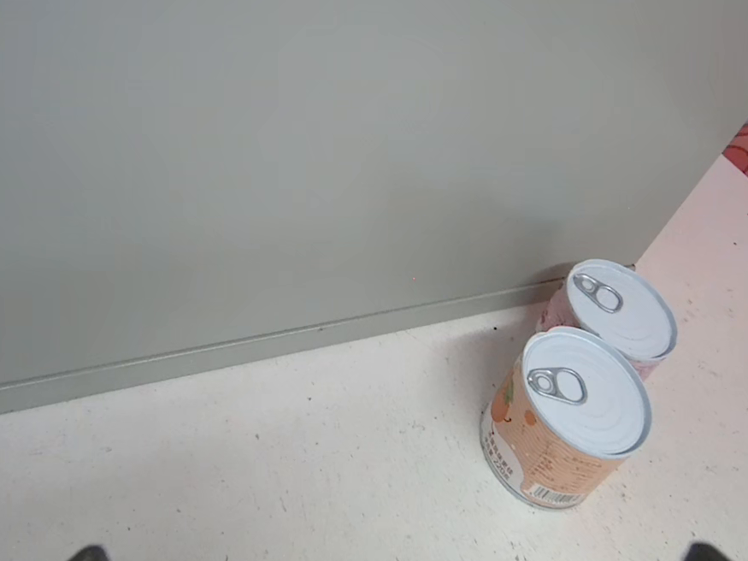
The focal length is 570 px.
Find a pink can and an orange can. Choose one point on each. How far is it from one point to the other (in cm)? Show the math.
Pink can: pixel (621, 310), depth ≈ 36.2 cm
Orange can: pixel (562, 428), depth ≈ 28.7 cm
Offset across the image ≈ 7.7 cm
Depth offset = 36.2 - 28.7 = 7.5 cm
Total distance = sqrt(offset across the image^2 + depth offset^2) = sqrt(7.7^2 + 7.5^2) = 10.7 cm
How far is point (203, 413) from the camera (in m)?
0.305
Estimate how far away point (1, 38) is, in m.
0.164
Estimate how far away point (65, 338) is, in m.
0.260
